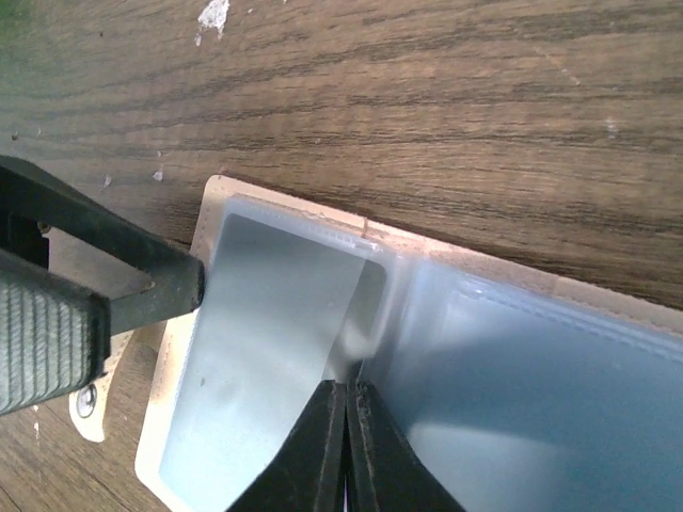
In this photo, does the point at <603, 98> lie less than 100 millimeters from the point the shot was taken from? -> Yes.
In this photo, does the thin pale leaf seen at <278, 309> lie less than 260 millimeters from the point the shot was taken from? -> Yes.
In this photo, does the point at <260, 33> lie less than 50 millimeters from the point the shot was taken from? -> No.
In this photo, does the point at <538, 202> lie less than 100 millimeters from the point the shot was taken from? -> Yes.
In this photo, does the point at <101, 365> lie less than 200 millimeters from the point the shot was taken from? -> Yes.
In this photo, does the point at <560, 233> lie less than 200 millimeters from the point the shot was taken from? -> Yes.
Distance from camera to the point at <384, 388>: does it exceed 200 millimeters? -> No.
Depth reading at the point at <288, 409>, in mm? -> Roughly 104 millimeters.
